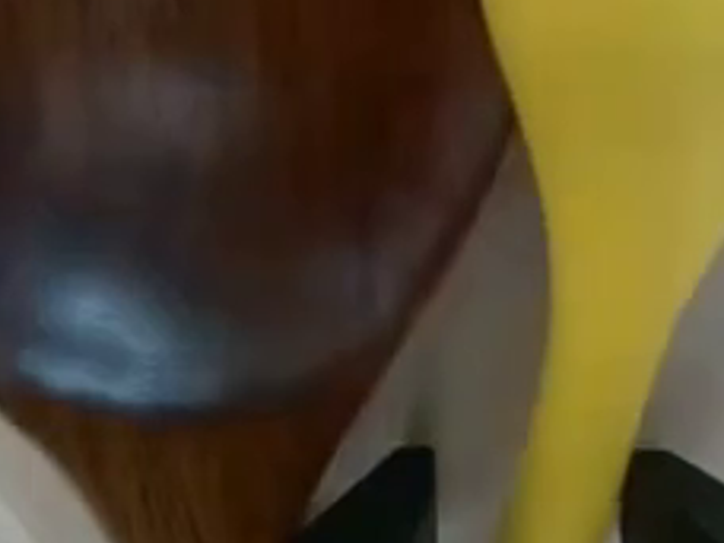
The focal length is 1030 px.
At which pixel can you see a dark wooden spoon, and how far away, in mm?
(106, 90), 97 mm

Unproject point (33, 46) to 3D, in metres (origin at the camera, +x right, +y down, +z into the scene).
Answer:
(-0.030, -0.020, 0.097)

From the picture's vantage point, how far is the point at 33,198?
0.100 m

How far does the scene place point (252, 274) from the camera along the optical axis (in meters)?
0.101

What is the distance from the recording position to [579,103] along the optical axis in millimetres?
88

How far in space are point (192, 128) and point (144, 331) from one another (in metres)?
0.021

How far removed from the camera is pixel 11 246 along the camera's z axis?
0.102 metres

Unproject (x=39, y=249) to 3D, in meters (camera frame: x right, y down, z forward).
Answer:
(-0.031, -0.002, 0.102)

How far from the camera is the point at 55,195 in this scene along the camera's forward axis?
10.0 centimetres

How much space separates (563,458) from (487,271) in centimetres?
2.0

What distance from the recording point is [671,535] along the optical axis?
83 mm

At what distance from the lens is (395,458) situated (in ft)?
0.322

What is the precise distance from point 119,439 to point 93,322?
1.3 centimetres

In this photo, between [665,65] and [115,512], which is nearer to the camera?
[665,65]

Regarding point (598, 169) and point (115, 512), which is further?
point (115, 512)

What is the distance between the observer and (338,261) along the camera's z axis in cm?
10.0

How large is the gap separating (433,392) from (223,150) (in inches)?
1.25
